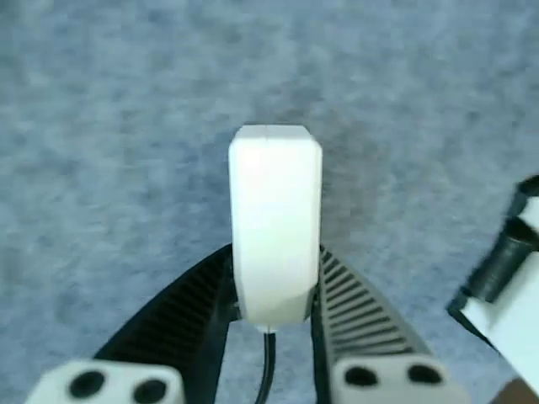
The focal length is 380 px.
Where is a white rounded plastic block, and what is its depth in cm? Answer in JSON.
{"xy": [274, 159], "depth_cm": 9.5}
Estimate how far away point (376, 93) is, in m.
0.116
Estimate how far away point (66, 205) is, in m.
0.106
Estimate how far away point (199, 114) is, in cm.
10.3
